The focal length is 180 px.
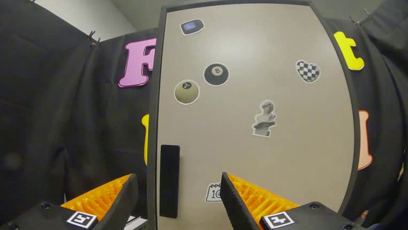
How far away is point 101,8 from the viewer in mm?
1398

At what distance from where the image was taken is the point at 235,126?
26.5cm

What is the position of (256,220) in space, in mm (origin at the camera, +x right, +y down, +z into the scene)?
(31, 67, 78)

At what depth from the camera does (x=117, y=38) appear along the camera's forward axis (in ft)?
3.058

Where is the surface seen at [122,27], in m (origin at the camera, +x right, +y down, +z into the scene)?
(-1.043, -1.310, 1.855)

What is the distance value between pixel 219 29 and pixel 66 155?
2.995 feet

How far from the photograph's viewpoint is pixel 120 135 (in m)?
0.718

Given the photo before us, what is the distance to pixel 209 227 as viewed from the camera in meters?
0.232

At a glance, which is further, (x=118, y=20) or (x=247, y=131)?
(x=118, y=20)

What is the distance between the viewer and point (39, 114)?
56.9 centimetres

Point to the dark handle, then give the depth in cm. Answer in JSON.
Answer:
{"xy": [169, 181], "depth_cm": 25.4}

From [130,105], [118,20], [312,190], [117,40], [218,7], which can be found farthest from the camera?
[118,20]

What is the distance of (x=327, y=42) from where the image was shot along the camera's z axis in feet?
0.844

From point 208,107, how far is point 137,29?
261.9 centimetres

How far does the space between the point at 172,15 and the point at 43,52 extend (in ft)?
2.775

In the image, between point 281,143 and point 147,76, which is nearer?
point 281,143

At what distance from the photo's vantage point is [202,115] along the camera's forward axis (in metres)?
0.280

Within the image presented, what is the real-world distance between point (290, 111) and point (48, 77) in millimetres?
1053
